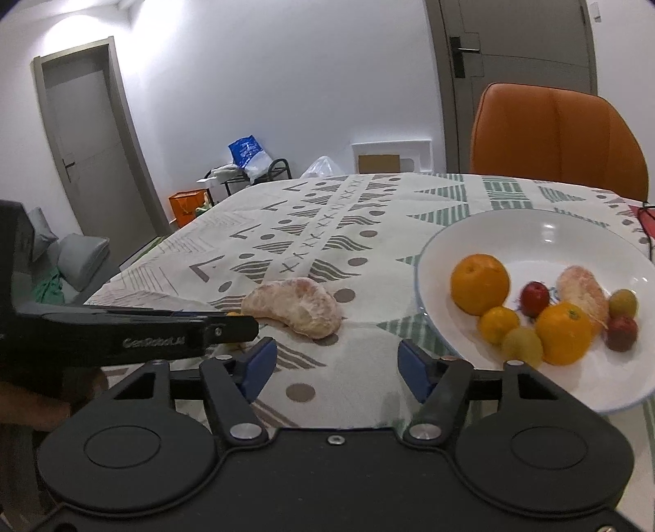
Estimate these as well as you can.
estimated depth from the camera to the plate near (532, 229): 0.2 meters
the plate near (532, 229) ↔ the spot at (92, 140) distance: 2.9 meters
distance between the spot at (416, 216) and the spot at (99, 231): 2.7 meters
